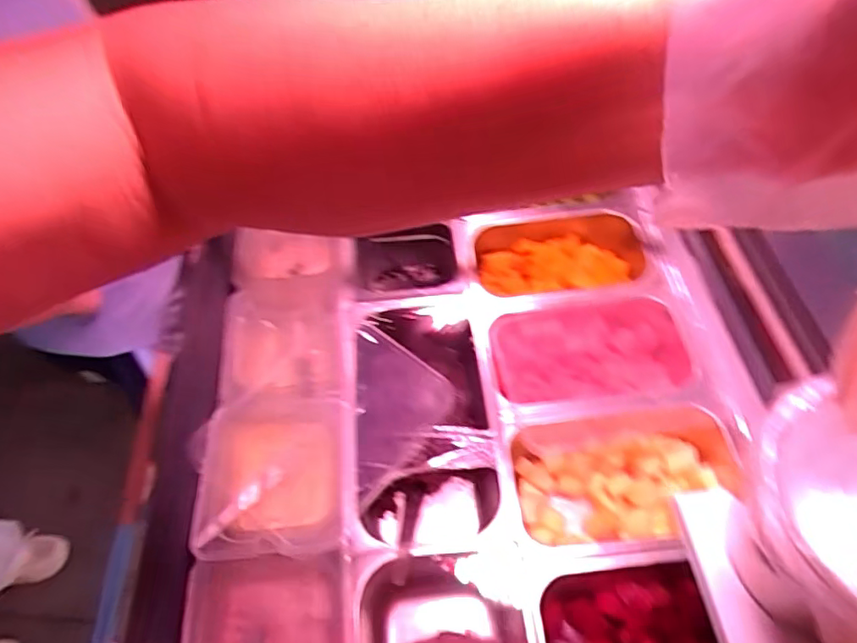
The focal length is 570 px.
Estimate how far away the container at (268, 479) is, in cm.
63.0
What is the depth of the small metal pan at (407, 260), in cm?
83.5
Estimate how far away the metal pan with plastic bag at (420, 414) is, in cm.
70.6
